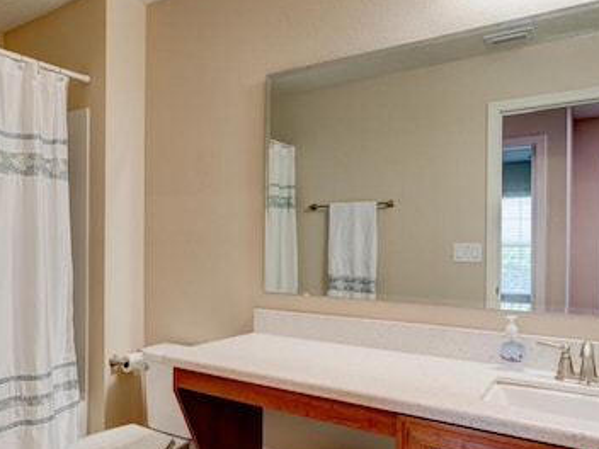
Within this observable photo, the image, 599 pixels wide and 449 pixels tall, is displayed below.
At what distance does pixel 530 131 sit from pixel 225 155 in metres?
1.18

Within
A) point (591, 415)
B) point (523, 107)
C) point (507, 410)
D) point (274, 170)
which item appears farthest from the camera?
point (274, 170)

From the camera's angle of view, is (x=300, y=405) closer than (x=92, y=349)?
Yes

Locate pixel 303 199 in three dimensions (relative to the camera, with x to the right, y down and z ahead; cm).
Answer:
(1, -10, 205)

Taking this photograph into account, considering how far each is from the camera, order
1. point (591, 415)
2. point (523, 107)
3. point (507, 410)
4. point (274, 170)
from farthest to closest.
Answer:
point (274, 170) > point (523, 107) > point (591, 415) > point (507, 410)

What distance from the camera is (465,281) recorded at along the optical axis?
1737mm

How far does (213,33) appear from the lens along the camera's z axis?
224 cm

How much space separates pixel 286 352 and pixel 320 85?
1036mm

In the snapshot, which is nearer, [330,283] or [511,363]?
[511,363]

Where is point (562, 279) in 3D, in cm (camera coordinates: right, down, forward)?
(78, 17, 161)

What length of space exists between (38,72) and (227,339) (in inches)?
55.7

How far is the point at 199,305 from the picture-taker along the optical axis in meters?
2.24

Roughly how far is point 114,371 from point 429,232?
155 cm

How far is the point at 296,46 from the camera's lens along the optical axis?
2.04 metres

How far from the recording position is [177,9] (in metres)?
2.34

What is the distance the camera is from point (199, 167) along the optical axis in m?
2.27

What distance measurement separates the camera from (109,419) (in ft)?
7.27

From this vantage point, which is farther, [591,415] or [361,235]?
[361,235]

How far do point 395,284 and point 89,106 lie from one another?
1.63m

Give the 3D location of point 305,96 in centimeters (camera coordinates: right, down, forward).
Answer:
(1, -52, 203)

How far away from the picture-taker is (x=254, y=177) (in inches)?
83.8

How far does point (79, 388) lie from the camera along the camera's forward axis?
87.2 inches

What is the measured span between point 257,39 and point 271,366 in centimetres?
137
